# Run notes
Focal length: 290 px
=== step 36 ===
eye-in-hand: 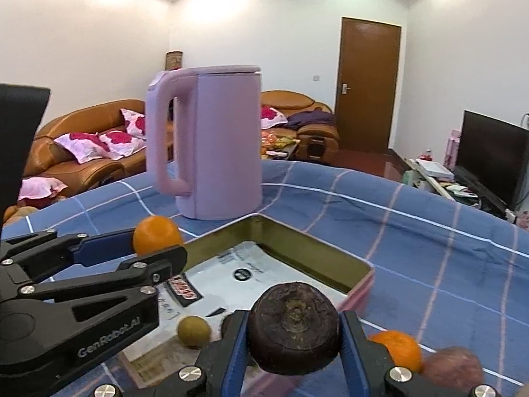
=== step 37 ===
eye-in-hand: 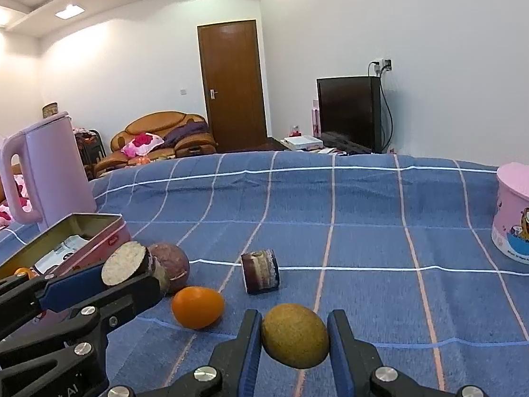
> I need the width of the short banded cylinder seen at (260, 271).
1.1 in
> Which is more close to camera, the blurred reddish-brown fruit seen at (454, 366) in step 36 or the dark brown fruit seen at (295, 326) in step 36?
the dark brown fruit
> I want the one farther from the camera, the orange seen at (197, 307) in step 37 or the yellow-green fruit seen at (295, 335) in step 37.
the orange
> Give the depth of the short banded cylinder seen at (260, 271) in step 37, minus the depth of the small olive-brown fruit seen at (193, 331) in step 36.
1.6 in
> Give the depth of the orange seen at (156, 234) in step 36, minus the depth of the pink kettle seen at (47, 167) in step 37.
-7.4 in
